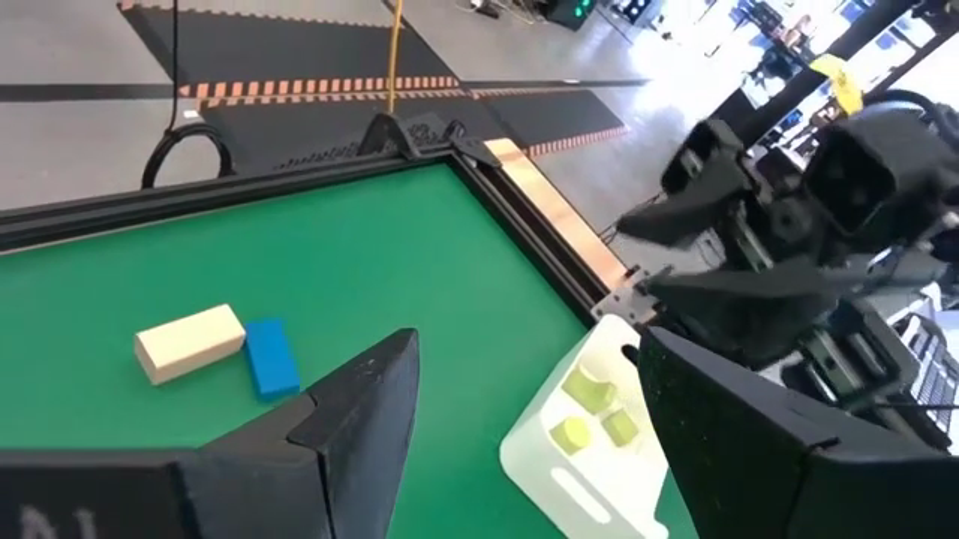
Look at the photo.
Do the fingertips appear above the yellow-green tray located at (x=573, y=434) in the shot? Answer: Yes.
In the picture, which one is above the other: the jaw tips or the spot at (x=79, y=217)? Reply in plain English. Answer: The spot at (x=79, y=217) appears above the jaw tips in the picture.
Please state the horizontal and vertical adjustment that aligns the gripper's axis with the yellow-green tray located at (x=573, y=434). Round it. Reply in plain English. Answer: Move the gripper 6 cm right and 21 cm down.
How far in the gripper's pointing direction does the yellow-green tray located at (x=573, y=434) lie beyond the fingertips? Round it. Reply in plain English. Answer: That'd be 24 cm.
